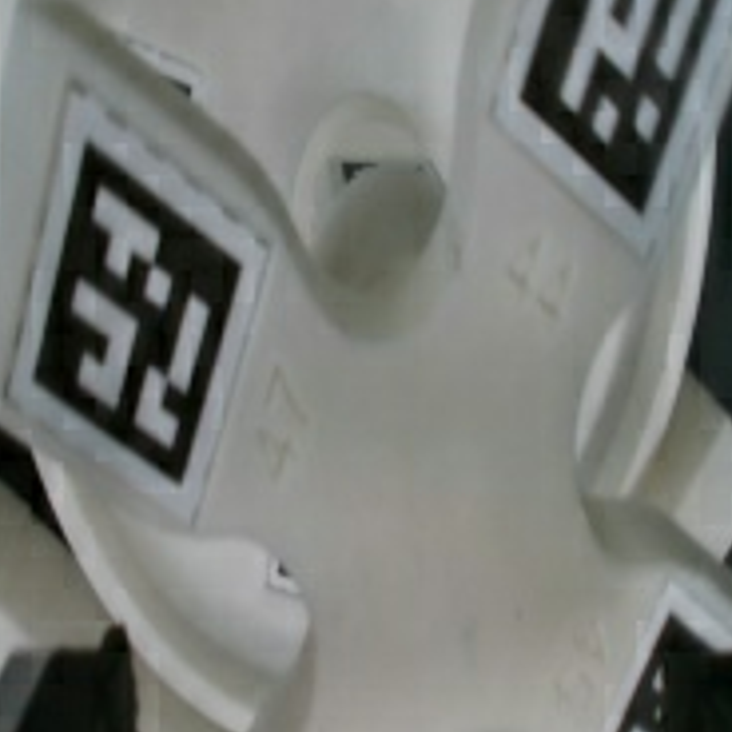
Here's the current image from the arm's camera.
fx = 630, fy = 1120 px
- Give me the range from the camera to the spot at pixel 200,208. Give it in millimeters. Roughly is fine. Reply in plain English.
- It's about 77 mm away.
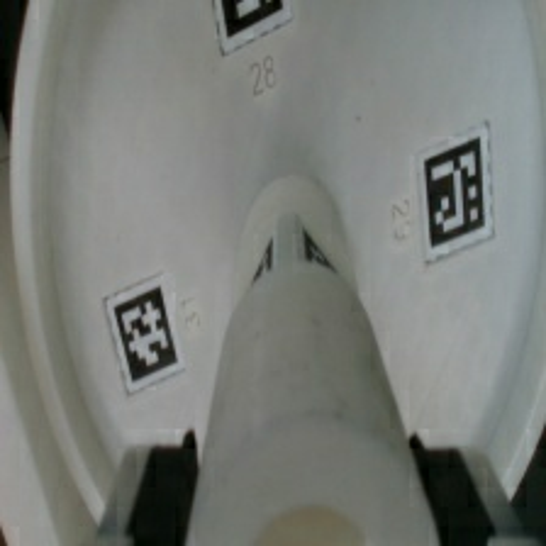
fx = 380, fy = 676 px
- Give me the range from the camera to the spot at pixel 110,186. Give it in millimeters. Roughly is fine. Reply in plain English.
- It's about 145 mm away.
